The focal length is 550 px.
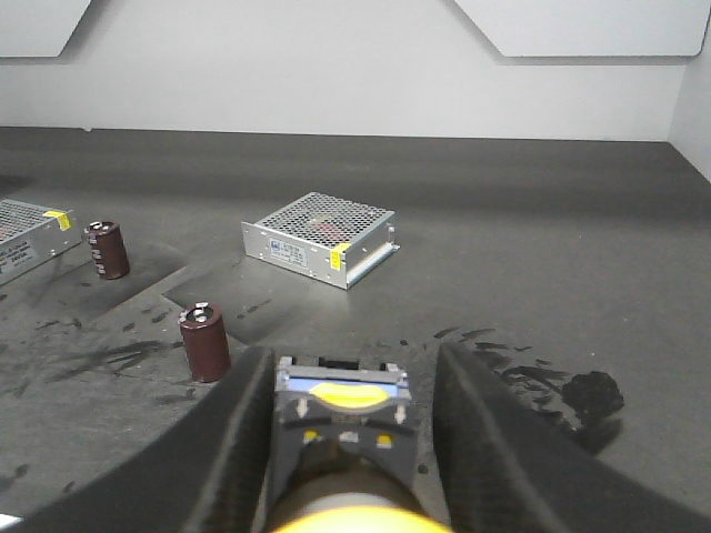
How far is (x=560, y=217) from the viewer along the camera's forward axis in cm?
63.2

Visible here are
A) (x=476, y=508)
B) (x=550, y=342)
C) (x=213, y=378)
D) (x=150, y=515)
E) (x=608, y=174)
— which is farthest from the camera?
(x=608, y=174)

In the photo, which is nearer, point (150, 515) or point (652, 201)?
point (150, 515)

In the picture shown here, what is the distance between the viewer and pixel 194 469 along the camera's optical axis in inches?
2.85

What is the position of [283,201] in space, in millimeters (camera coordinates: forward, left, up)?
(696, 89, 60)

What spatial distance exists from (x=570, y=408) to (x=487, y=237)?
253 mm

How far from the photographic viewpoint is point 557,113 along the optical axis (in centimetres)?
86.0

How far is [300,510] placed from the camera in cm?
8.2

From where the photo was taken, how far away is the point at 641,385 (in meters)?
0.39

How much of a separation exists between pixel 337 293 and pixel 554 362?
0.637ft

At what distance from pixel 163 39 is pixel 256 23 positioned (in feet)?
0.54

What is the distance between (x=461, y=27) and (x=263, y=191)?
15.23 inches

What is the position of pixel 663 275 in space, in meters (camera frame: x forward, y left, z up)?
(0.512, -0.284, -0.025)

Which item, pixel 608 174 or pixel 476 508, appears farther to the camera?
pixel 608 174

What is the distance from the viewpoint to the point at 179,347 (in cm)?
44.5

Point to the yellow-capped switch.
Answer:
(342,413)

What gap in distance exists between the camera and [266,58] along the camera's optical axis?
35.43 inches

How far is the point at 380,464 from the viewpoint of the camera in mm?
98
